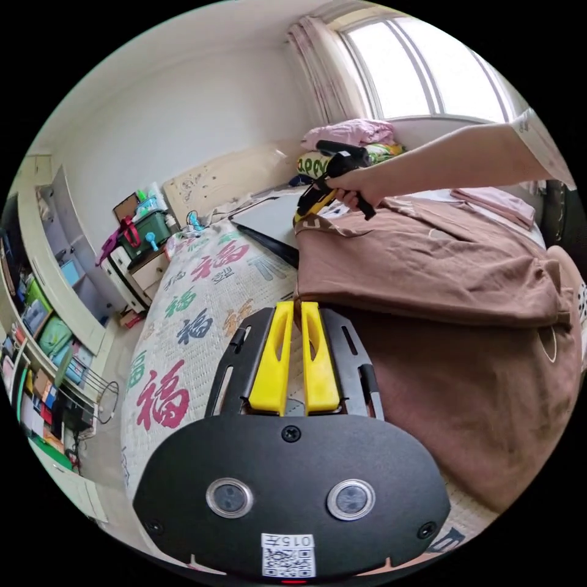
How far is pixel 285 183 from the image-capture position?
1534mm

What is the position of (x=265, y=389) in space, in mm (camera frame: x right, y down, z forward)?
(-12, 37, 65)

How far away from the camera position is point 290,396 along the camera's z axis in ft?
0.452

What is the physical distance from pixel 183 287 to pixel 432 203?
69.8 centimetres

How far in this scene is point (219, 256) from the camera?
48.1 centimetres

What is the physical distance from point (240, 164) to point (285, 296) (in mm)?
1763

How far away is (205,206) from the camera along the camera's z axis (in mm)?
1319

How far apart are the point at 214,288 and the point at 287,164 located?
1802mm

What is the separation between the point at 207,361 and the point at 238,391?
157 millimetres

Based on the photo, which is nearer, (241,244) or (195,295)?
(195,295)

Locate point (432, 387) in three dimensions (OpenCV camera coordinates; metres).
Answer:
(0.109, 0.069, 0.099)

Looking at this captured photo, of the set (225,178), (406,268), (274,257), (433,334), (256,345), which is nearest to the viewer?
(256,345)

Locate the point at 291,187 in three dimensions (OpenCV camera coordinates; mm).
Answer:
(-26, -1071, 1445)

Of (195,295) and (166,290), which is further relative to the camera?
(166,290)

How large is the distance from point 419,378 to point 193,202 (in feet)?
5.948

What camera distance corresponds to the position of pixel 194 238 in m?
0.899

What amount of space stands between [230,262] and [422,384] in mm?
433

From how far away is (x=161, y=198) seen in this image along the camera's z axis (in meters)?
1.121

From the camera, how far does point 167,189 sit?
3.709 feet

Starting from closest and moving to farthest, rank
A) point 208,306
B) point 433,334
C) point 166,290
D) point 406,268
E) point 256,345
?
point 256,345 → point 433,334 → point 406,268 → point 208,306 → point 166,290

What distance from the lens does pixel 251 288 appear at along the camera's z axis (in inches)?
10.88

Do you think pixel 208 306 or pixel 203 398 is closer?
pixel 203 398

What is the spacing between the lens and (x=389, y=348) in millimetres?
140
